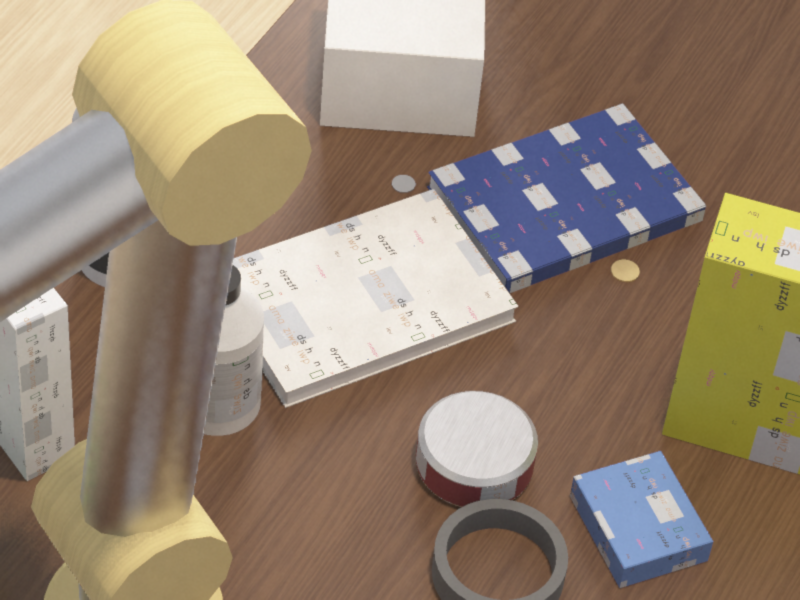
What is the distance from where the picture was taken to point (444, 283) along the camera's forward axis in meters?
1.87

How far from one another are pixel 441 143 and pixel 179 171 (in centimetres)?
73.3

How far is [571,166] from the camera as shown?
1.96m

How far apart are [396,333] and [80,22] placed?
148.7 cm

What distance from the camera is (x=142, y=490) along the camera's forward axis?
58.85 inches

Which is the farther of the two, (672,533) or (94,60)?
(672,533)

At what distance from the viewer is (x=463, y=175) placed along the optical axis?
76.41 inches

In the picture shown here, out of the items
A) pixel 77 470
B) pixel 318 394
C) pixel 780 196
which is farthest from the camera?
pixel 780 196

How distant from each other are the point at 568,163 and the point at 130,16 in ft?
2.29

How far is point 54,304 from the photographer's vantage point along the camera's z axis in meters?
1.63

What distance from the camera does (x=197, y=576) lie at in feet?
5.12

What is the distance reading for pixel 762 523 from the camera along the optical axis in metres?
1.76

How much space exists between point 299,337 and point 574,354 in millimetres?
207

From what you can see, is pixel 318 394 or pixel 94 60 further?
pixel 318 394

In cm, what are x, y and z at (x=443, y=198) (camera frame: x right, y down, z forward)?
(3.4, -7.9, 193.7)

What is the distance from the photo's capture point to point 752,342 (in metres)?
1.71

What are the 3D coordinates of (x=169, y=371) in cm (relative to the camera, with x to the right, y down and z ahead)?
(-13.2, 4.1, 142.0)
